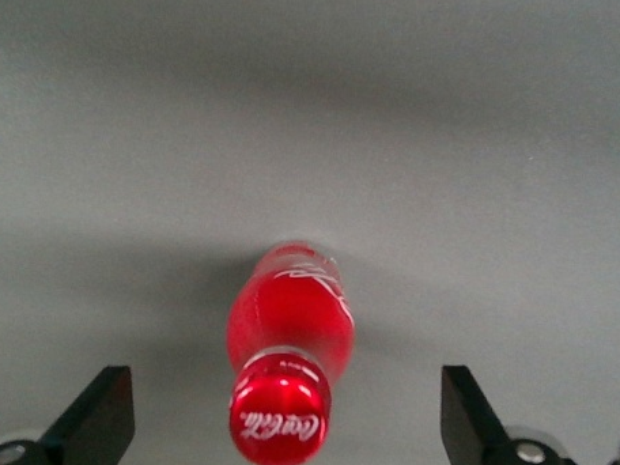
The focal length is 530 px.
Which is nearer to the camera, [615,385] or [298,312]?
[298,312]

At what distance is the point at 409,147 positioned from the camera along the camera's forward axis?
0.304m

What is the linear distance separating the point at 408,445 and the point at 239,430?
22.3 cm

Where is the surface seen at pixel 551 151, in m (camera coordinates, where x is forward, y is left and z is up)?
(0.306, -0.143, 0.048)

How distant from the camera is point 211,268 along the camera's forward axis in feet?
1.014

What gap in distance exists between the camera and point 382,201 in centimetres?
30.7

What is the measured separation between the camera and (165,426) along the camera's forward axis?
12.52 inches

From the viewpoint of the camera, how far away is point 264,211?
1.005ft

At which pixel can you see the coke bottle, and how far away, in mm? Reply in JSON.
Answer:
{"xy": [284, 365], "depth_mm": 132}

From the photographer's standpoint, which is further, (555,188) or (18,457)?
(555,188)

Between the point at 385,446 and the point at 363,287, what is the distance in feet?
0.320

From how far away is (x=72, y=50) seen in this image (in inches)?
11.60

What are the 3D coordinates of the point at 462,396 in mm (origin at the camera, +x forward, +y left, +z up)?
(120, -34, -37)

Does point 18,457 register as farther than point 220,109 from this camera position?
No

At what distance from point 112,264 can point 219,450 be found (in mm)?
128

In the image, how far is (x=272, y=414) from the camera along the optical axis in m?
0.128

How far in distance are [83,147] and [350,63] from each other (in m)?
0.162

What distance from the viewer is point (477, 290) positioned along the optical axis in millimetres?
314
